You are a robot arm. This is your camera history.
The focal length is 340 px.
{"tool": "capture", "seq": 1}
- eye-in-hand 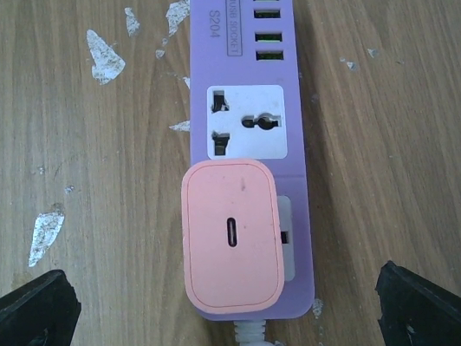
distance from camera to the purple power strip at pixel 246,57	153 mm.
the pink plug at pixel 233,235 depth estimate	95 mm.
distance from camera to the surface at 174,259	162 mm.
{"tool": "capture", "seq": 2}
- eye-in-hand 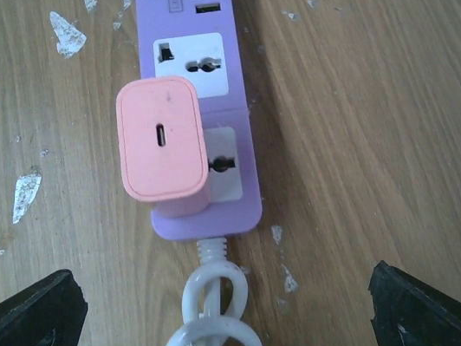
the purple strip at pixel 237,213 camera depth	145 mm.
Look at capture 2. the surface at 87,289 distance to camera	168 mm.
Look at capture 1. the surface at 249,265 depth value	92 mm.
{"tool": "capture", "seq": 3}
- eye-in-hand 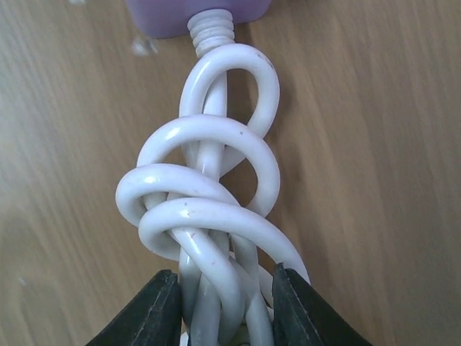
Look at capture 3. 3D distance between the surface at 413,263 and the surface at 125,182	112 mm.
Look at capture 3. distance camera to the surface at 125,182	88 mm.
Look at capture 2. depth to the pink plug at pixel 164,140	111 mm.
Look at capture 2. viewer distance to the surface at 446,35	198 mm.
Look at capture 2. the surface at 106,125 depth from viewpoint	187 mm.
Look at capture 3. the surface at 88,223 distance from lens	116 mm.
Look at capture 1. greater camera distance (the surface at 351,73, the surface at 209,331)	The surface at 351,73.
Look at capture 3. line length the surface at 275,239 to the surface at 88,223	66 mm.
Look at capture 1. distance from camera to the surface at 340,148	177 mm.
